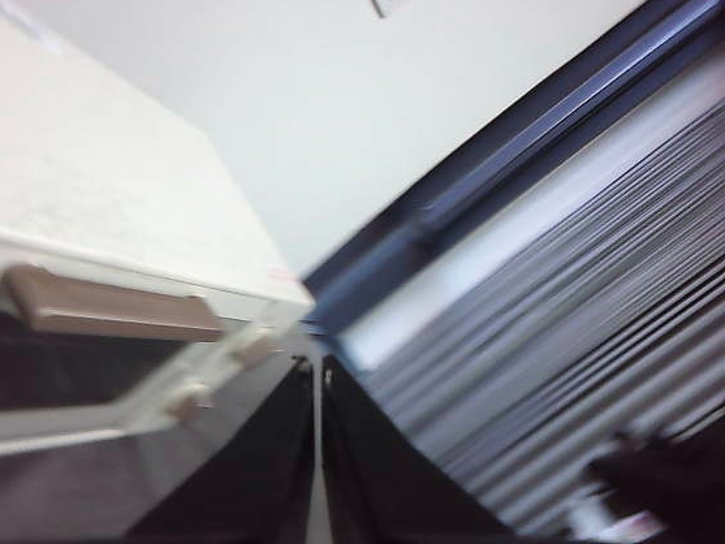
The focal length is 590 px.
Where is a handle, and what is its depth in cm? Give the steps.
Position in the image: (107, 306)
Edges: (105, 337), (115, 287)
Size in pixels = √((115 − 105)² + (337 − 287)²) = 51 px
Real size ≈ 2.5 cm
Depth = focal length × real size ÷ size in pixels = 590 × 2.5 ÷ 51 = 28.9 cm
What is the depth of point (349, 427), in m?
0.089
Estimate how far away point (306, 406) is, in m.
0.097
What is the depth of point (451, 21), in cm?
117.1
